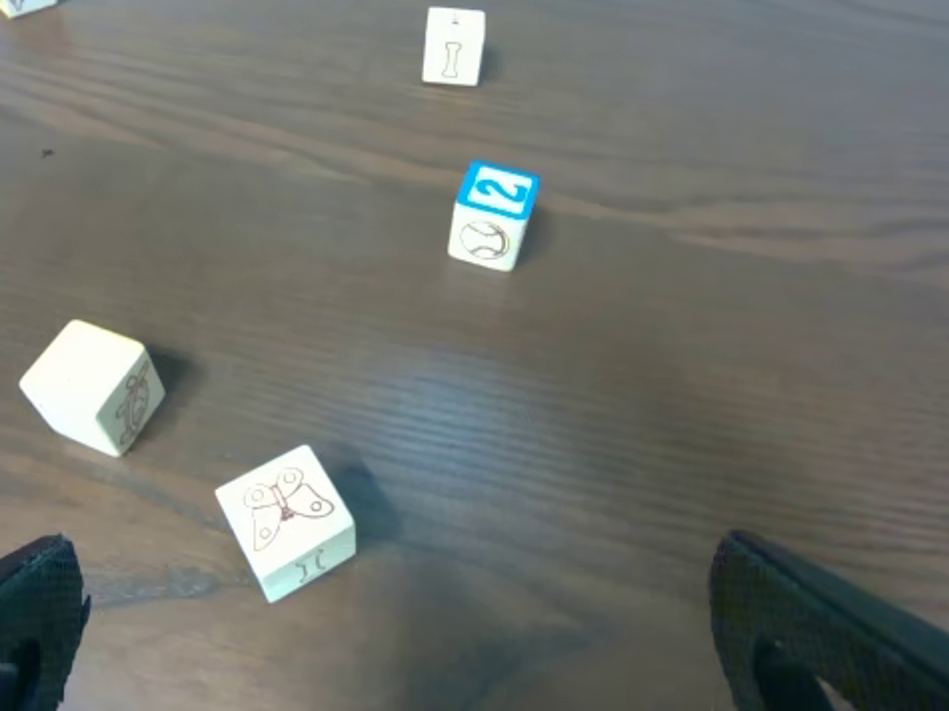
Question: If the tilted butterfly block @ 286,520 were pushed straight away from the cream block @ 94,384, which way would it move from the camera's view, right or left?
Answer: right

Question: Taking the top-left corner as the origin, which would have the maximum y pixel coordinate, the cream block @ 94,384 or the tilted butterfly block @ 286,520?
Answer: the tilted butterfly block

Question: If x increases rightward in the image, is the image x of the cream block @ 94,384 minus the image x of the tilted butterfly block @ 286,520 positive or negative?
Answer: negative

